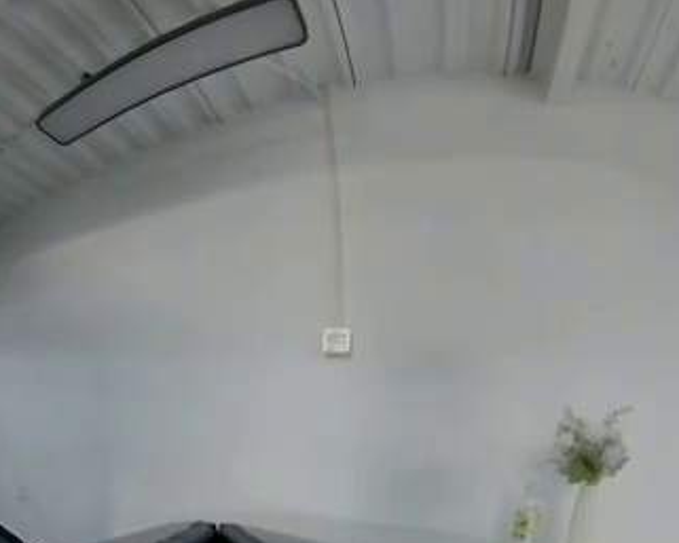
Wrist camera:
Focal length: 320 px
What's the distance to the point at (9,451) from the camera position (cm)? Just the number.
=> 102.6
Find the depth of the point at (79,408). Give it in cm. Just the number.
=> 109.5
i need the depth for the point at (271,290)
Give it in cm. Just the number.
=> 121.7
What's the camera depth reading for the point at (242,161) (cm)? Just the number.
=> 152.8
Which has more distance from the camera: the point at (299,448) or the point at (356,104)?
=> point at (356,104)
